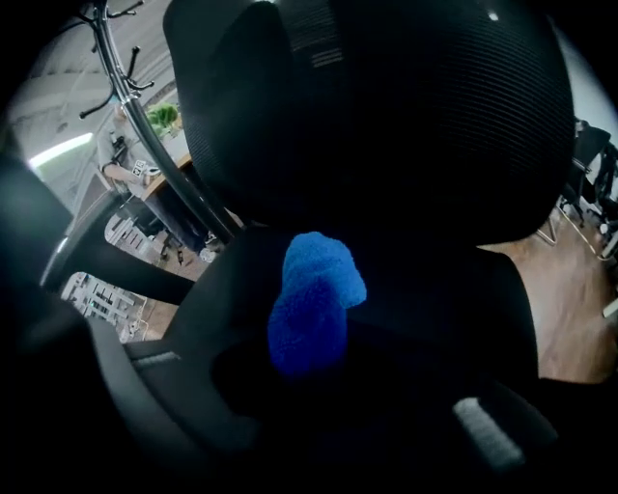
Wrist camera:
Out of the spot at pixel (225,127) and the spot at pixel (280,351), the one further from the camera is the spot at pixel (225,127).
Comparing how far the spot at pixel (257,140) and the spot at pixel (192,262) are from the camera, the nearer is the spot at pixel (257,140).
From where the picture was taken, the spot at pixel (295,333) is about 7 cm away.
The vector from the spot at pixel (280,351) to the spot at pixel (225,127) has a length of 22 cm.
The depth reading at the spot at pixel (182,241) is 105 cm.
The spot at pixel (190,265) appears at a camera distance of 129 cm.
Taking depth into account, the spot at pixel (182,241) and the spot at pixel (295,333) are 150 cm apart.
